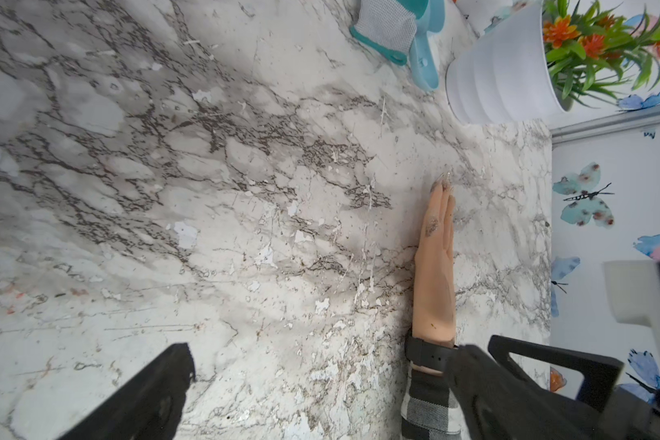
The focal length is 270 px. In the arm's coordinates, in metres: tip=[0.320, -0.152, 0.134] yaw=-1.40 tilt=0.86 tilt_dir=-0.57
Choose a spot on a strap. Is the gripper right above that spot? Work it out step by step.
Strap: pixel (429, 355)
Where the gripper would land: (212, 297)
Offset right in the picture ≈ 0.191 m
Offset up in the picture ≈ -0.067 m
Picture right, in the arm's axes = (cos(yaw), sin(yaw)) = (cos(-1.40), sin(-1.40)) = (0.170, -0.985)
Picture up, in the arm's axes = (-sin(yaw), cos(yaw)) = (0.985, 0.170)
Move = offset right × picture right + offset up × picture up = 0.191 × (0.170, -0.985) + (-0.067) × (0.985, 0.170) = (-0.034, -0.200) m
Goal = tip + move = (0.320, -0.152) + (-0.034, -0.200) = (0.286, -0.352) m
Length of the move = √((-0.034)² + (-0.200)²) = 0.203 m
Lined up (within 0.02 m)? 0.203 ≥ 0.02, so no
